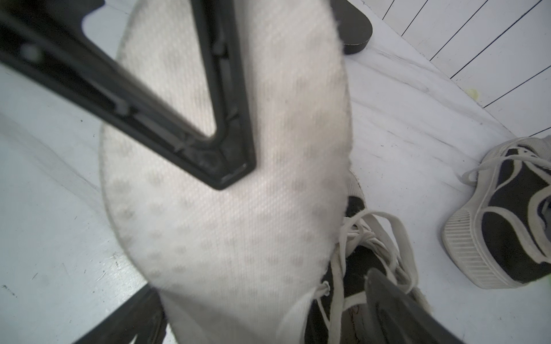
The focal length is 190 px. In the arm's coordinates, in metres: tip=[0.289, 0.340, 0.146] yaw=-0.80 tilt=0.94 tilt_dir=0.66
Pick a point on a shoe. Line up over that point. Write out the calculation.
Shoe: at (496, 235)
Going straight down, the gripper lands at: (249, 278)
Offset right in the image ≈ 0.246 m
Offset up in the image ≈ 0.040 m
Image right, in the arm's axes = (cos(yaw), sin(yaw)) = (cos(-0.80), sin(-0.80)) = (0.697, -0.717)
Image up, in the arm's axes = (-sin(yaw), cos(yaw)) = (0.717, 0.697)
Move = offset right × image right + offset up × image up = 0.246 × (0.697, -0.717) + 0.040 × (0.717, 0.697) = (0.200, -0.149) m
New position = tip + move = (0.289, 0.340) + (0.200, -0.149) = (0.489, 0.191) m
Distance to move = √(0.200² + (-0.149)²) = 0.249 m
Lined up before moving (within 0.02 m)? 0.249 ≥ 0.02, so no
